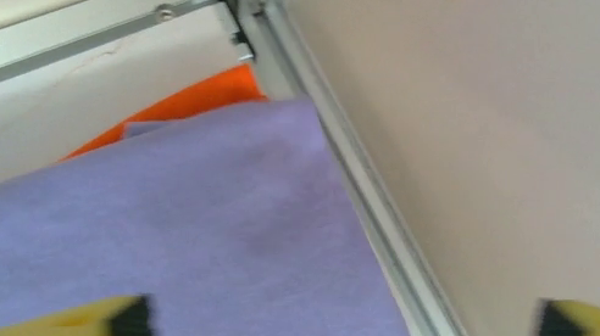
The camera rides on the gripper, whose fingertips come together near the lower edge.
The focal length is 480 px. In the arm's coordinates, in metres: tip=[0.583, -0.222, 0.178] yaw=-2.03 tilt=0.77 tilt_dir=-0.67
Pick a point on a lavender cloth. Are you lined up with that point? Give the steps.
Lavender cloth: at (217, 212)
Going straight down, the gripper lands at: (290, 305)
Error right in the picture: about -0.032 m
Error up in the picture: about 0.037 m
Picture right, in the arm's axes = (cos(yaw), sin(yaw)) = (cos(-2.03), sin(-2.03)) = (-0.443, -0.896)
Picture up, in the arm's axes = (-sin(yaw), cos(yaw)) = (0.896, -0.443)
Move = error right * picture right + error up * picture up = -0.032 * (-0.443, -0.896) + 0.037 * (0.896, -0.443) = (0.047, 0.012) m
Target = tip + move = (0.583, -0.222) + (0.047, 0.012) = (0.630, -0.210) m
Distance to move = sqrt(0.047^2 + 0.012^2) = 0.049 m
Lined up (within 0.02 m)? 0.049 >= 0.02, so no
